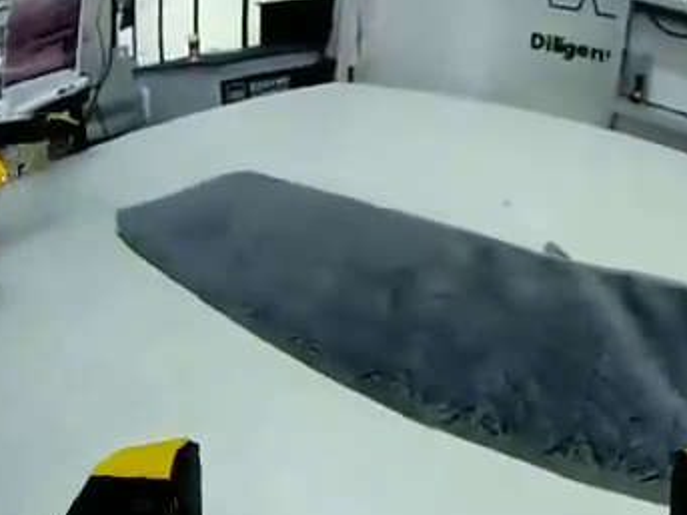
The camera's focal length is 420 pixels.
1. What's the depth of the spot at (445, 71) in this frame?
95.6 in
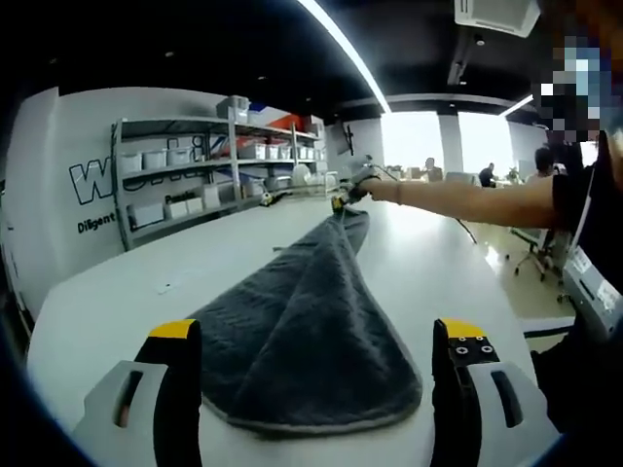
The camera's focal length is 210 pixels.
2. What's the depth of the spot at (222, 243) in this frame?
24.0 in
